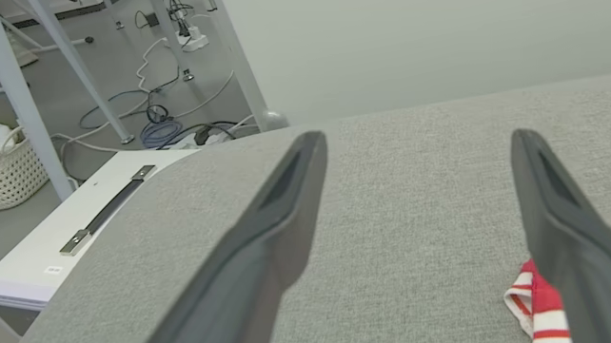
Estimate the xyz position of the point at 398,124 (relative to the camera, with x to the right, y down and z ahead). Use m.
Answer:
(0.087, -0.044, 0.428)

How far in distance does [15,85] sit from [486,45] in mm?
939

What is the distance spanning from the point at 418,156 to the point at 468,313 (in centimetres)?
14.9

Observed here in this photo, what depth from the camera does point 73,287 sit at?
16.69 inches

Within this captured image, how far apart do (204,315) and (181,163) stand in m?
0.477

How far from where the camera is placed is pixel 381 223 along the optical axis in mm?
326

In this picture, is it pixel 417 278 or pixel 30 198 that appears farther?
pixel 30 198

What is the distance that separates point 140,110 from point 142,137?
0.203m

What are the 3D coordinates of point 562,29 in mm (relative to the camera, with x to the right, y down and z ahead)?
(356, -196, 575)

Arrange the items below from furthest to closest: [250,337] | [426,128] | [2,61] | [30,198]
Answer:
[30,198]
[2,61]
[426,128]
[250,337]

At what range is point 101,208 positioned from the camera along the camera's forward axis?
0.867m

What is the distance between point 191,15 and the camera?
7.410ft

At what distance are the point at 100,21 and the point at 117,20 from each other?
0.175m

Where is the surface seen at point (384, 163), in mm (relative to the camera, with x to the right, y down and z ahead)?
(65, -6, 380)

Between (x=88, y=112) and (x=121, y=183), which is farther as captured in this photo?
(x=88, y=112)

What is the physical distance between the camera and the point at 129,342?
0.337 metres

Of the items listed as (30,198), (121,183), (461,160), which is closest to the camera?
(461,160)

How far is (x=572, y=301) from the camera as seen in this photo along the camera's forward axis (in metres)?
0.071

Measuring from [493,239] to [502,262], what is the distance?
18 mm

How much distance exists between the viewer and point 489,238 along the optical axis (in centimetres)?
28.2

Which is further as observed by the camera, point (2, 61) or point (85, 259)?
point (2, 61)

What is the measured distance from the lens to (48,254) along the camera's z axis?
0.813m

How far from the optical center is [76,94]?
1931mm
